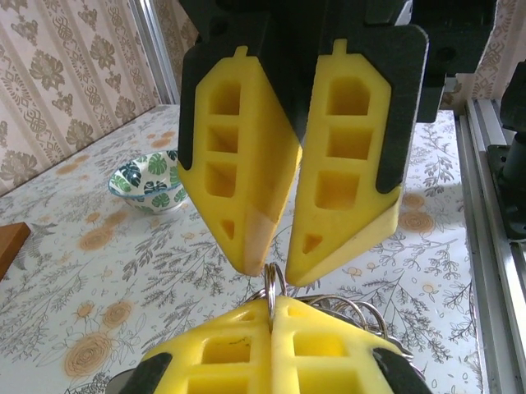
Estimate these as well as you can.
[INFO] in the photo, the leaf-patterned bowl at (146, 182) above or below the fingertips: above
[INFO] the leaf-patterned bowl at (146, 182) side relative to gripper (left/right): left
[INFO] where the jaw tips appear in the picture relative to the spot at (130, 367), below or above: above
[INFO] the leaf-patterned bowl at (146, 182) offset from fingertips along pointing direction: 37.0 cm
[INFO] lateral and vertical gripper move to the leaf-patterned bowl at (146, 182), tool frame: left: 18.2 cm, then down: 11.7 cm
